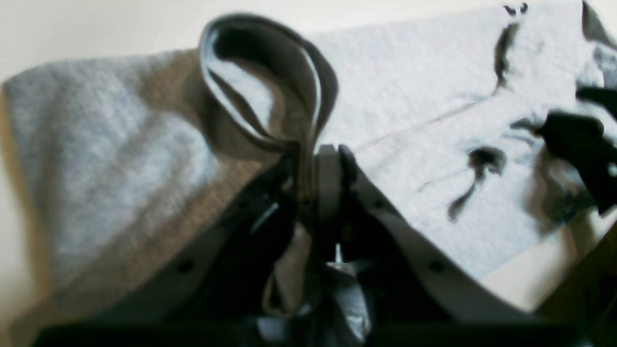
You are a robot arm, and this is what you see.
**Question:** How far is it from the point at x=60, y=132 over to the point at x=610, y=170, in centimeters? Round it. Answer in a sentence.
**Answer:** The 3D distance between the point at x=60, y=132 and the point at x=610, y=170 comes to 35 cm.

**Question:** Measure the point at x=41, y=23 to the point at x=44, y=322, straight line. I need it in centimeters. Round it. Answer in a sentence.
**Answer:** The direct distance between the point at x=41, y=23 and the point at x=44, y=322 works out to 12 cm.

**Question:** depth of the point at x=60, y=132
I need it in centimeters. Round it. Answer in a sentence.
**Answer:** The image puts the point at x=60, y=132 at a depth of 12 cm.

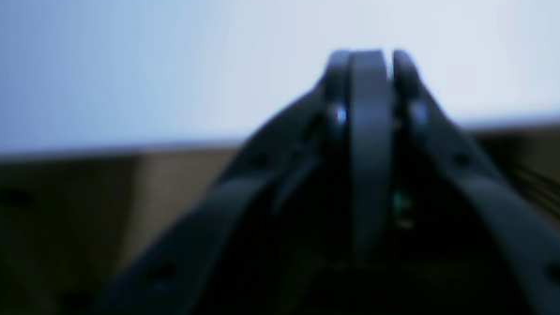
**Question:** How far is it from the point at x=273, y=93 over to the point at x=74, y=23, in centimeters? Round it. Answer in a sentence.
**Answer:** The 3D distance between the point at x=273, y=93 and the point at x=74, y=23 comes to 15 cm.

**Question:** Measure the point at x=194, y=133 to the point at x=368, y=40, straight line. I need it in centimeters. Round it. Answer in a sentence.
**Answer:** The direct distance between the point at x=194, y=133 and the point at x=368, y=40 works out to 9 cm.

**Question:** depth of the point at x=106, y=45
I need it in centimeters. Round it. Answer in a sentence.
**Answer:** The image puts the point at x=106, y=45 at a depth of 28 cm.

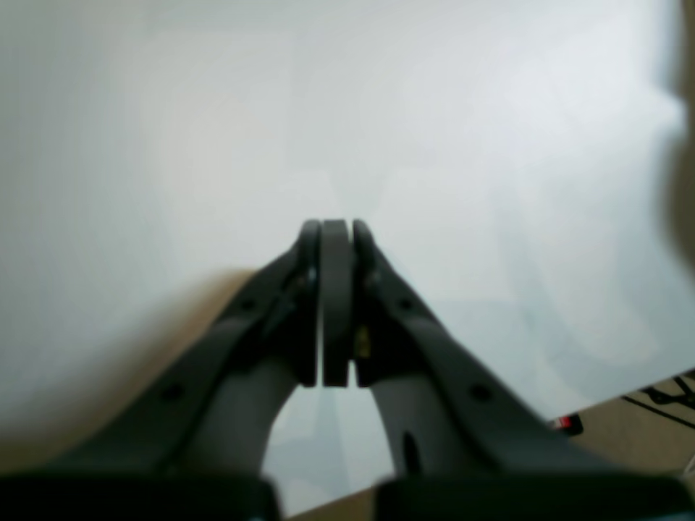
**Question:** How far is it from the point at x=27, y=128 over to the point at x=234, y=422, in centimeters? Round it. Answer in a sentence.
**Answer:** The 3D distance between the point at x=27, y=128 and the point at x=234, y=422 comes to 15 cm.

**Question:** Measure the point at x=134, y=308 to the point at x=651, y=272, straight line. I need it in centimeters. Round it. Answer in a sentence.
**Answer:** The direct distance between the point at x=134, y=308 and the point at x=651, y=272 works out to 20 cm.

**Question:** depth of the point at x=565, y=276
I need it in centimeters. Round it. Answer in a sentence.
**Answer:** The image puts the point at x=565, y=276 at a depth of 15 cm.

